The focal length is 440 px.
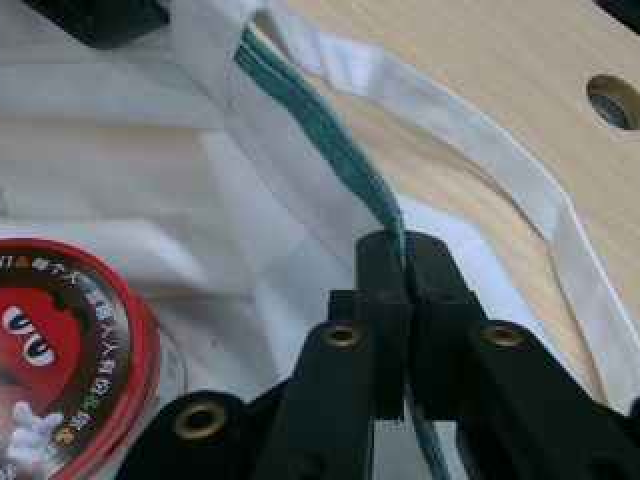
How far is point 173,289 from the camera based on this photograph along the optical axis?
0.179 meters

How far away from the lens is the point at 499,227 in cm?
23.2

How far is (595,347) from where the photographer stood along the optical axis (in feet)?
0.690

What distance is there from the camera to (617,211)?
249 mm

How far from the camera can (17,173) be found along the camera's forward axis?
0.203m

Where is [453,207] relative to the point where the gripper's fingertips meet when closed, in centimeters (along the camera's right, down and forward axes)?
(5.4, -2.5, 12.2)

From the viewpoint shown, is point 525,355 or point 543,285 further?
point 543,285

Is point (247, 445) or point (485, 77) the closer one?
point (247, 445)

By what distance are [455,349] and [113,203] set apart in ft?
0.589

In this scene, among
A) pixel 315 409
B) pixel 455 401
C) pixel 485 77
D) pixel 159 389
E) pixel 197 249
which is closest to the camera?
pixel 315 409

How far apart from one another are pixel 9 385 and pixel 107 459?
0.028 metres

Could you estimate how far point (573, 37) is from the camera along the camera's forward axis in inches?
12.22

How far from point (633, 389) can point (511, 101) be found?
0.182 metres

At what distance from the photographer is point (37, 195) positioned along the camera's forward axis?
200mm

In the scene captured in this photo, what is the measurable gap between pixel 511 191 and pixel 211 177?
0.163 metres

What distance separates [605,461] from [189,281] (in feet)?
0.508

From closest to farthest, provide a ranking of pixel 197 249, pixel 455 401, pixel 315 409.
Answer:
pixel 315 409, pixel 455 401, pixel 197 249

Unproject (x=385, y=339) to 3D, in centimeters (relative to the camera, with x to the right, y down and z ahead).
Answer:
(1.2, 1.8, 7.7)

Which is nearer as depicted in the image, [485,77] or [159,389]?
[159,389]

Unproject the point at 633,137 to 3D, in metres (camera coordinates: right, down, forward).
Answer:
(0.213, -0.070, 0.277)

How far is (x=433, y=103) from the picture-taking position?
23.8 cm

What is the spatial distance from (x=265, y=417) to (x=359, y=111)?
0.698 feet

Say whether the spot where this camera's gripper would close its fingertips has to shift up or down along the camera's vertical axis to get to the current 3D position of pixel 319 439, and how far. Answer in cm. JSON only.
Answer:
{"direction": "down", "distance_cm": 1.7}

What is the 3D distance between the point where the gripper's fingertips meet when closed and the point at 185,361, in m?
0.110

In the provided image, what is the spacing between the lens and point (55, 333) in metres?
0.110

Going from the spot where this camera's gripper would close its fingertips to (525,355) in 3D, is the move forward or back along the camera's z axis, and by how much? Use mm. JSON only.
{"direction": "back", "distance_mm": 47}

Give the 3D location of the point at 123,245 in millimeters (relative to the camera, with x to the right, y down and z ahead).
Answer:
(-72, 2, 166)
